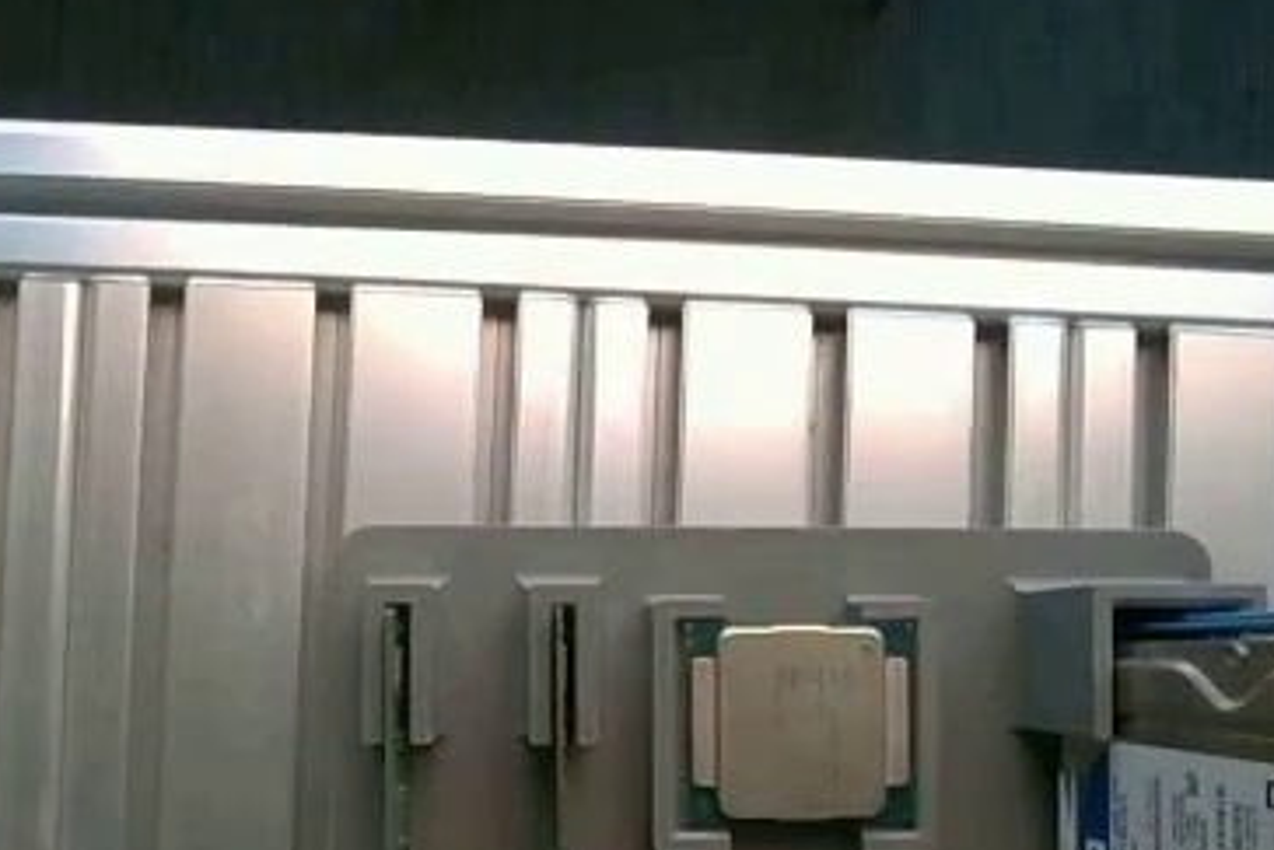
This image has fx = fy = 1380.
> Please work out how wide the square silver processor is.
about 3.9 cm
